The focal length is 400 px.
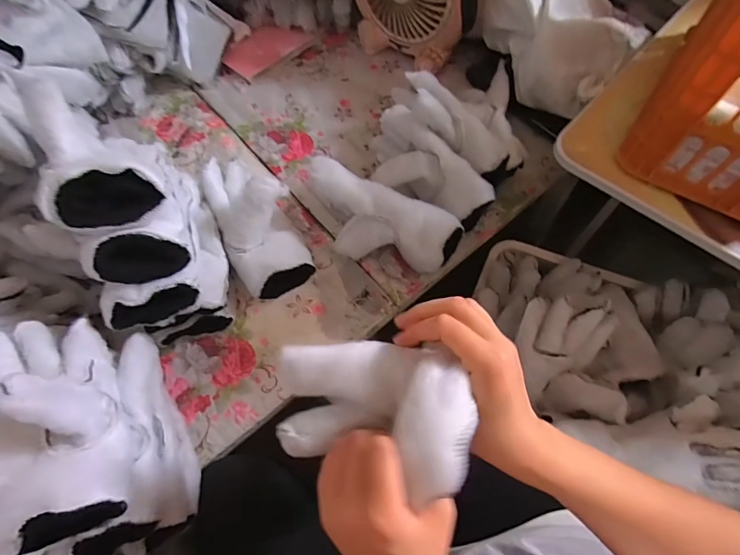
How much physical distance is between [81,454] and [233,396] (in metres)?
0.192

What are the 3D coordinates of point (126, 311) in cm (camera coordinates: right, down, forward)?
(-27.4, 3.9, 45.2)

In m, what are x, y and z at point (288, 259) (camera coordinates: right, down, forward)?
(-0.115, -0.025, 0.565)

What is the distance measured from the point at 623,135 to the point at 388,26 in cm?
46.3

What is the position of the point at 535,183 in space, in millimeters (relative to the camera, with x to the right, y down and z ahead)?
(274, -156, 665)

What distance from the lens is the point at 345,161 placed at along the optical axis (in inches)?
28.12

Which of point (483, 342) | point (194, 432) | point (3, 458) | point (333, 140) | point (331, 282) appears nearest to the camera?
point (483, 342)

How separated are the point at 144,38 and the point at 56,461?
62.3 cm

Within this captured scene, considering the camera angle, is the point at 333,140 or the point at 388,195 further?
the point at 333,140

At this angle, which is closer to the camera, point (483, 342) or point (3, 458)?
point (483, 342)

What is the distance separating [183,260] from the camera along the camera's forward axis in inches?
18.12

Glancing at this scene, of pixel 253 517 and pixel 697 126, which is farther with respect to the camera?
pixel 253 517

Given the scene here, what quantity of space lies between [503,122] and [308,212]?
1.098 ft

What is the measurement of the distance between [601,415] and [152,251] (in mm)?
608

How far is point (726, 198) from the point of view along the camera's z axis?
18.31 inches

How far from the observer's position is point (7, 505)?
333 millimetres

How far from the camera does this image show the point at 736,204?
461 mm

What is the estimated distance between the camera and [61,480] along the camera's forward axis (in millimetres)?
345

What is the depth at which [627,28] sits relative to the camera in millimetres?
611

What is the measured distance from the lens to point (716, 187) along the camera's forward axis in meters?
0.466

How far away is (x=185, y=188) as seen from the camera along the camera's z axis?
21.86 inches

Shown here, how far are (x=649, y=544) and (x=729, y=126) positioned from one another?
1.305 ft

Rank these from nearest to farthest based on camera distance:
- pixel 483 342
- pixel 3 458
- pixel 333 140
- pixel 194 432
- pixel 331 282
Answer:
pixel 483 342 → pixel 3 458 → pixel 194 432 → pixel 331 282 → pixel 333 140
